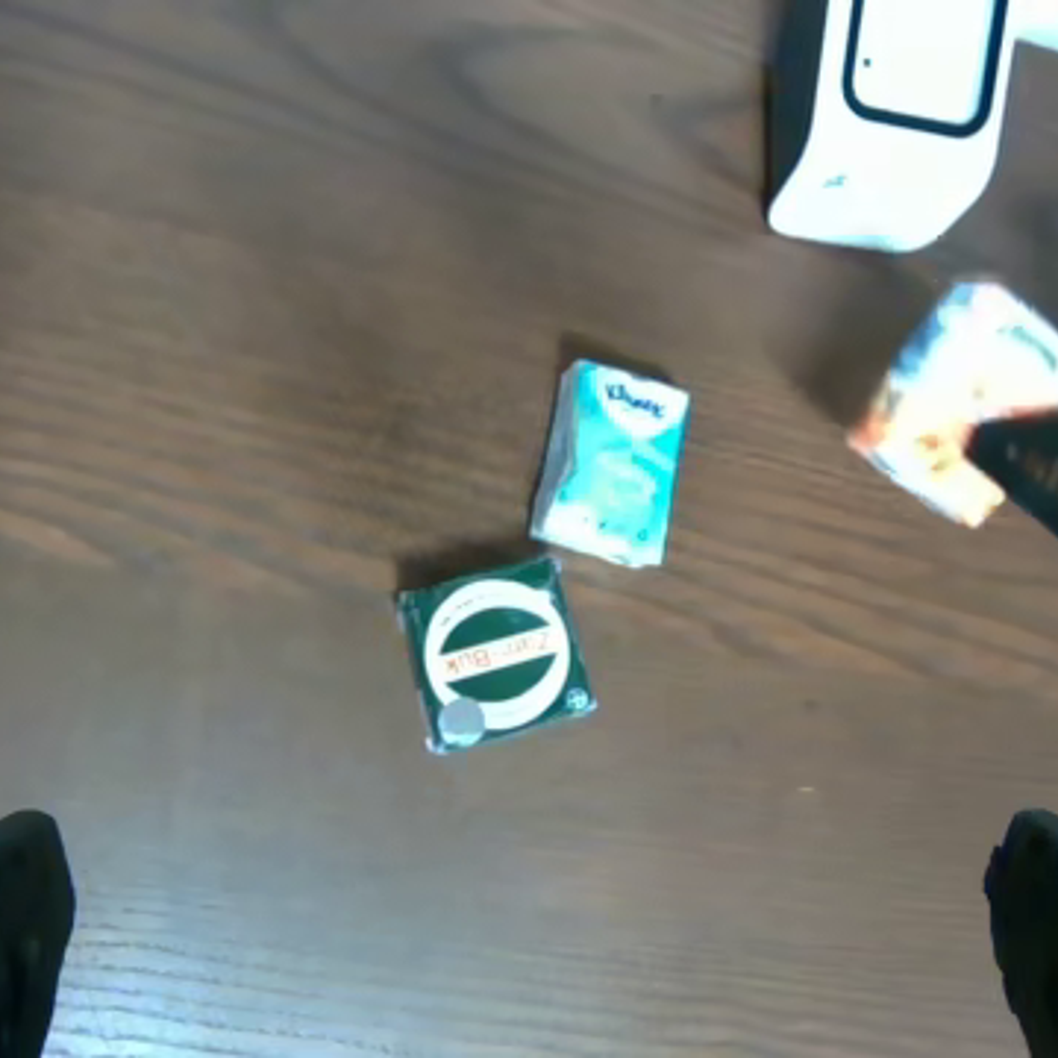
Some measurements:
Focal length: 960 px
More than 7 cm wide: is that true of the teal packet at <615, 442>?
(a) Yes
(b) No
(b) No
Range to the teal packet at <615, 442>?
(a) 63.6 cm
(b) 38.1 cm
(b) 38.1 cm
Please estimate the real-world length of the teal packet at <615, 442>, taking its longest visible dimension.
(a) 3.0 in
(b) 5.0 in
(a) 3.0 in
